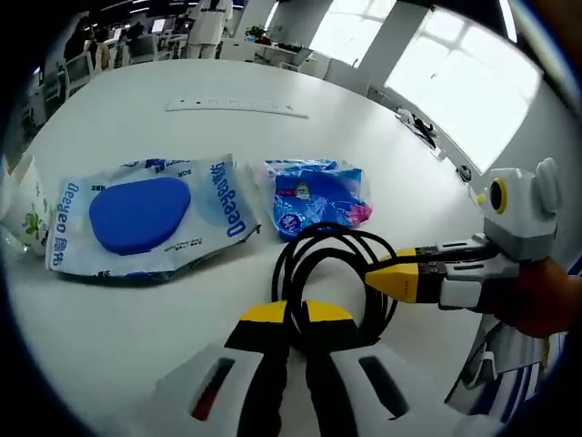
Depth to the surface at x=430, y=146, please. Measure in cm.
101.1 cm
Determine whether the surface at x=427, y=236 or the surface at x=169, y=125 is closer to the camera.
the surface at x=169, y=125
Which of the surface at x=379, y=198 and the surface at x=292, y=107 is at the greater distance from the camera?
the surface at x=292, y=107
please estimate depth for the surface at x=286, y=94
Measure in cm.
44.4 cm
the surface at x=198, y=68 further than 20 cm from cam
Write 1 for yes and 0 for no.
1
